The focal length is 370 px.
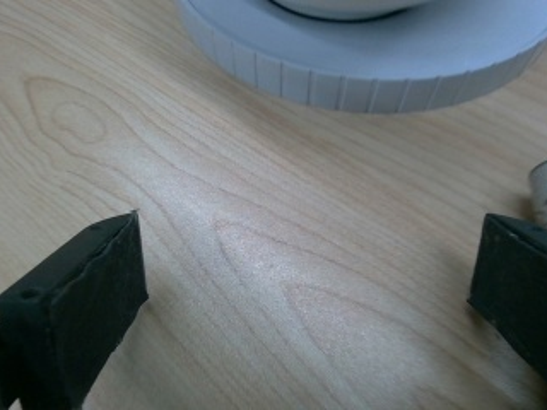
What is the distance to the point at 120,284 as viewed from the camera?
0.249 ft

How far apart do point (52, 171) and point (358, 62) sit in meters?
0.106

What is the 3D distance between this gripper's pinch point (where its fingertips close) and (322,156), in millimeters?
25

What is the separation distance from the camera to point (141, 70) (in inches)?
5.56

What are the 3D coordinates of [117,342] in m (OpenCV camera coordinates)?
(-0.032, 0.028, 0.075)

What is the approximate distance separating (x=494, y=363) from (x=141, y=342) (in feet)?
0.294

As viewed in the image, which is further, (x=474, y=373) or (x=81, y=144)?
(x=81, y=144)

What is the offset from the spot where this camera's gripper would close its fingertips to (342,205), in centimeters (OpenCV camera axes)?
(1.1, -0.6, 0.0)

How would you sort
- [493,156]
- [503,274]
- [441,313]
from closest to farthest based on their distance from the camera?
1. [503,274]
2. [441,313]
3. [493,156]

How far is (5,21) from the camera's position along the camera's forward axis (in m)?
0.157

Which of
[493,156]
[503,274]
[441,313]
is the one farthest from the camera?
[493,156]

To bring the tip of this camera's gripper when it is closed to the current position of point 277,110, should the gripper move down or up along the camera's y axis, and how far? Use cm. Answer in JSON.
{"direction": "up", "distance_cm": 4.0}

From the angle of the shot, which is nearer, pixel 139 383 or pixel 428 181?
pixel 139 383

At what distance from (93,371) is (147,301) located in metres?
0.035

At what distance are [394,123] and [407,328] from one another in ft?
0.222

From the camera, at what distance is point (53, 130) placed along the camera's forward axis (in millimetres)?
129

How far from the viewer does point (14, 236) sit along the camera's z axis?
0.364 ft

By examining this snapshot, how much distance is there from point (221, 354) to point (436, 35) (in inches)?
4.87

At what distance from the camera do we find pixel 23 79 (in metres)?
0.141

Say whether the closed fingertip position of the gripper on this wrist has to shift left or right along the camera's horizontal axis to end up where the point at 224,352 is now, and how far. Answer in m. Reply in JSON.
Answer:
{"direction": "left", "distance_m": 0.022}

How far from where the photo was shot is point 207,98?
13.4 centimetres

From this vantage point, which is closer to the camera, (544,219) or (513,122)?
(544,219)

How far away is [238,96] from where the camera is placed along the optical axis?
5.28 inches

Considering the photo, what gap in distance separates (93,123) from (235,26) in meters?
0.060

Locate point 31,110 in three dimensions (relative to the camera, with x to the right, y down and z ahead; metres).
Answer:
(-0.087, -0.034, 0.134)

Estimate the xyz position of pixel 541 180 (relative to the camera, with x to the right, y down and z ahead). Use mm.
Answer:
(71, -7, 97)

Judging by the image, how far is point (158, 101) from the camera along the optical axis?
134 millimetres
